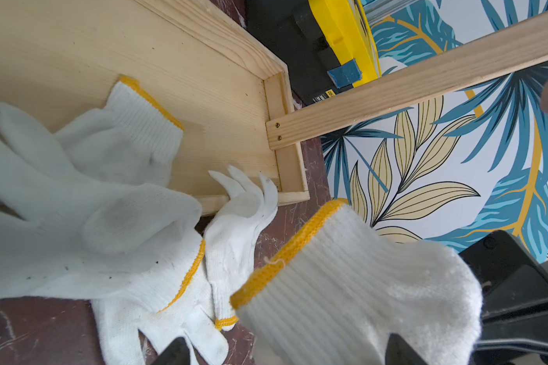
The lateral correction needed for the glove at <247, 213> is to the left.
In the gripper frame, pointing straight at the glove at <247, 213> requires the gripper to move down.
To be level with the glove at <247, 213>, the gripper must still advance 161 mm.
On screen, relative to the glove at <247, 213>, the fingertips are lower.
